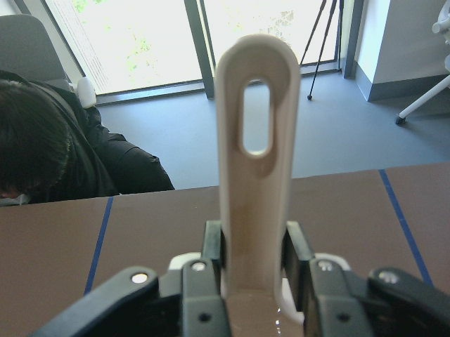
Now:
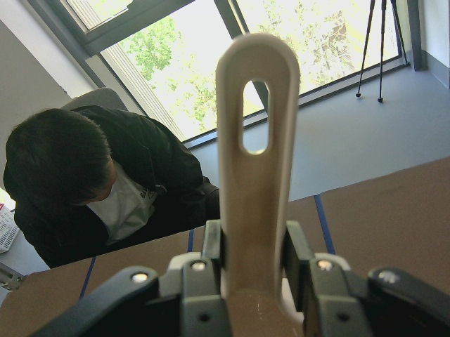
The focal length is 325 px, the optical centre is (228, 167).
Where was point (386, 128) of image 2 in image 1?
[308, 125]
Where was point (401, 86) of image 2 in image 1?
[330, 88]
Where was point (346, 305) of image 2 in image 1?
on the gripper
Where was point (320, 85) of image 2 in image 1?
hidden
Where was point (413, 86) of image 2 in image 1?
[339, 92]
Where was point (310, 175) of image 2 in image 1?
hidden
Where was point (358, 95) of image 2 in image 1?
hidden
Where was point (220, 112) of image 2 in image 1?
moved
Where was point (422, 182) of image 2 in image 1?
[335, 191]
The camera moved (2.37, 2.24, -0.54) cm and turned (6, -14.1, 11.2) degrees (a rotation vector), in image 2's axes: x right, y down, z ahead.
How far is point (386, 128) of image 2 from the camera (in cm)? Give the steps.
Same point in image 1: (308, 125)
Lens distortion: small
Corrected for the turn = (308, 125) rotated by (-6, 14.1, -11.2) degrees = (391, 133)
Disparity in x = 391 - 386 = 5 px, too small to triangulate
Estimated depth ≈ 173.1 cm
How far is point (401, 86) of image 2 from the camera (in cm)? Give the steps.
Same point in image 1: (330, 88)
Lens distortion: small
Corrected for the turn = (330, 88) rotated by (-6, 14.1, -11.2) degrees = (406, 89)
Disparity in x = 406 - 401 = 5 px, too small to triangulate
Estimated depth ≈ 193.1 cm
